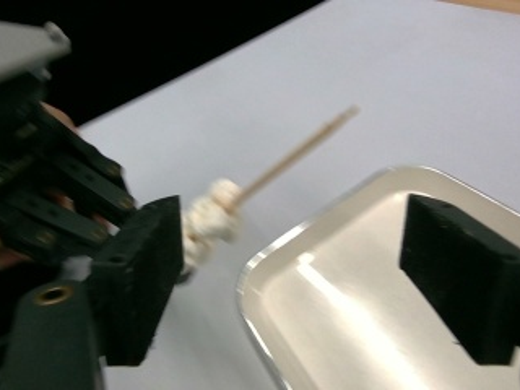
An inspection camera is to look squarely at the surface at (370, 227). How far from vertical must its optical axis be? approx. 1°
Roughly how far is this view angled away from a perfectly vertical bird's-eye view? approx. 46°
